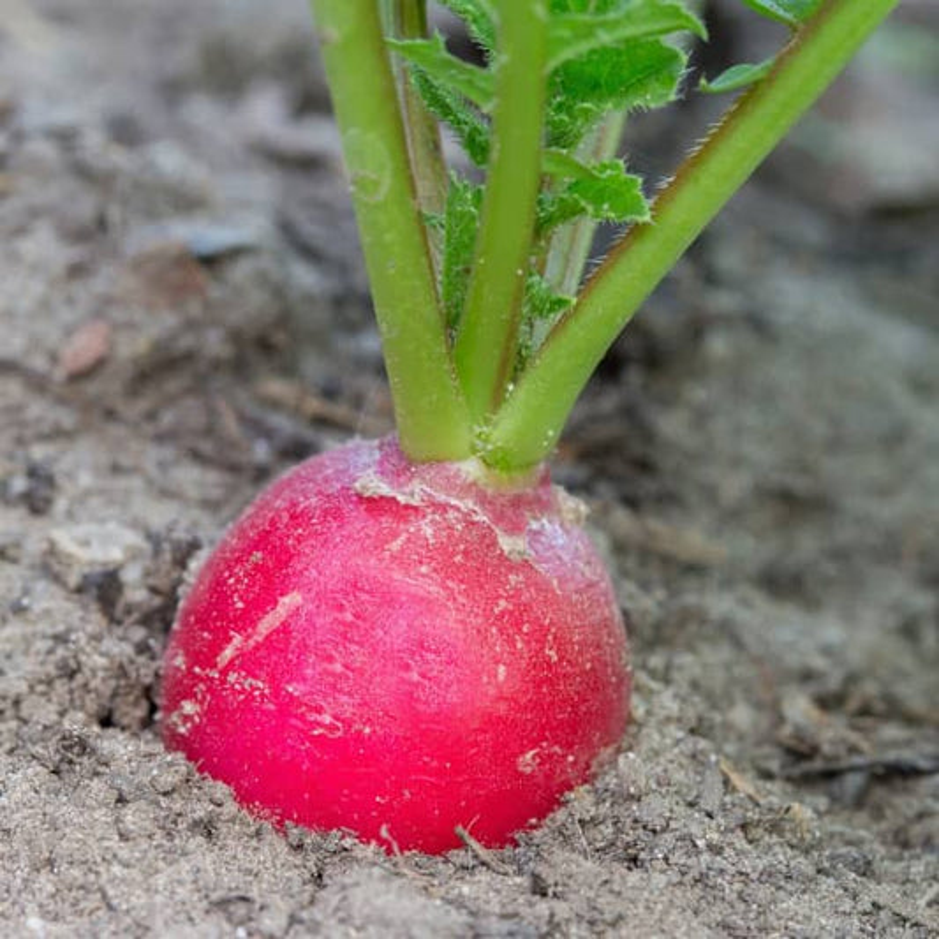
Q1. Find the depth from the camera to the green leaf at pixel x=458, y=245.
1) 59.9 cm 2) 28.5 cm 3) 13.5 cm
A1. 3

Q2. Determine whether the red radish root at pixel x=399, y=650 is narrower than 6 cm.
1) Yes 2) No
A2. 1

